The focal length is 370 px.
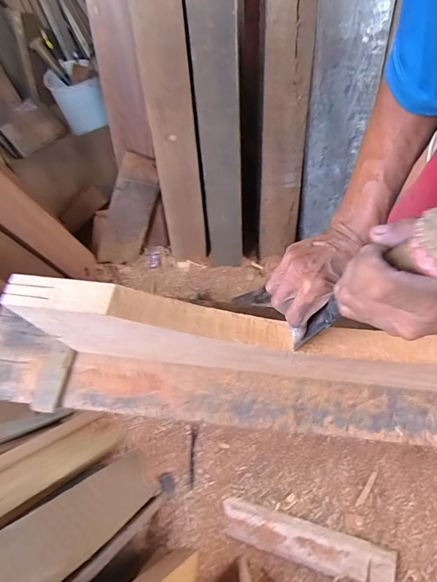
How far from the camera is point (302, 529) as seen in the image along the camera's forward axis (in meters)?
0.768

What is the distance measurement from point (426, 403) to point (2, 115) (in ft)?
4.542

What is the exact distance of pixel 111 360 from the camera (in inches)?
23.51

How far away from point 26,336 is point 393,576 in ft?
2.484

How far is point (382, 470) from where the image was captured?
74.9 centimetres

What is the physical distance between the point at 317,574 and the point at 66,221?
120.7 centimetres

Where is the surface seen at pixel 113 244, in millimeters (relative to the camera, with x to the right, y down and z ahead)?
(-334, -162, 1252)

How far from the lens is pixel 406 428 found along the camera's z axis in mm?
510

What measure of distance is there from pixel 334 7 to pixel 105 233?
913mm

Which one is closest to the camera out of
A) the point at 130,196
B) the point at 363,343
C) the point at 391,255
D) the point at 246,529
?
the point at 391,255

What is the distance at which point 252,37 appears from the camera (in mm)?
1243

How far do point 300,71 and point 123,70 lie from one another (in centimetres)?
50.0

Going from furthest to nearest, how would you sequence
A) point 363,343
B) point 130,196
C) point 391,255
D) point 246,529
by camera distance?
point 130,196, point 246,529, point 363,343, point 391,255

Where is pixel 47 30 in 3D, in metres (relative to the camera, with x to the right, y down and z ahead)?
(-0.533, -0.838, 1.181)

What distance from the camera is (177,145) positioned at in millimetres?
1014

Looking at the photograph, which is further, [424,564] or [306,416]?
[424,564]

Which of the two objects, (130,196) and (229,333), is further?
(130,196)

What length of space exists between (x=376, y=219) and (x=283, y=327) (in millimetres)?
170

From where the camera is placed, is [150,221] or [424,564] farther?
[150,221]

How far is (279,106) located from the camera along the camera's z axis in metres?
0.908

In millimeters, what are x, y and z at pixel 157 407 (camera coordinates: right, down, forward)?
(-82, 164, 562)

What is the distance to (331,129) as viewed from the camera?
2.812ft

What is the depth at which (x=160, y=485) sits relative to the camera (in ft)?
2.923
